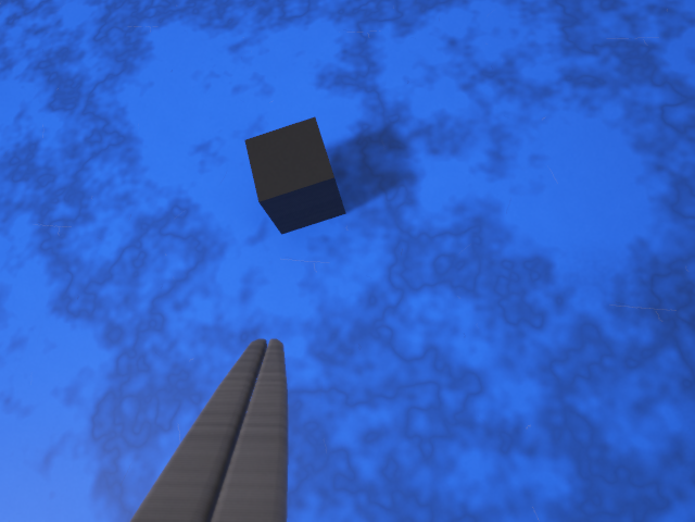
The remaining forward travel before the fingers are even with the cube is eleven centimetres.
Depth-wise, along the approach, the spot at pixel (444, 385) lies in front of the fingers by six centimetres.
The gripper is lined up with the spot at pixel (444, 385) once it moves six centimetres right and seven centimetres down.
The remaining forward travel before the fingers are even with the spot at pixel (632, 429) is five centimetres.
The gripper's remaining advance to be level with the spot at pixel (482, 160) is fifteen centimetres.
